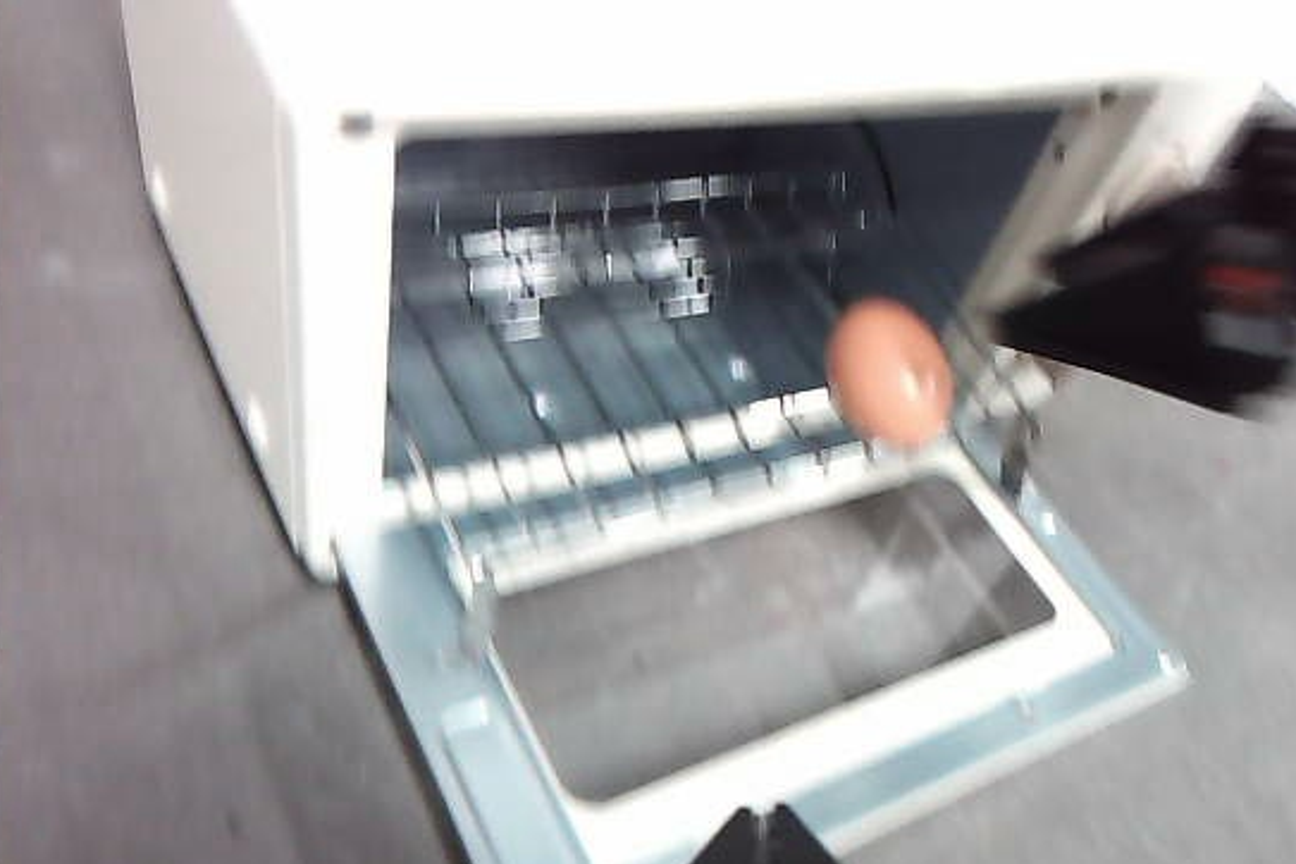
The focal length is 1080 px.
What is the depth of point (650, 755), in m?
0.396
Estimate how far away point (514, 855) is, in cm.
34.4
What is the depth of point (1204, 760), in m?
0.478
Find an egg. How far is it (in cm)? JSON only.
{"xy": [889, 373], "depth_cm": 41.2}
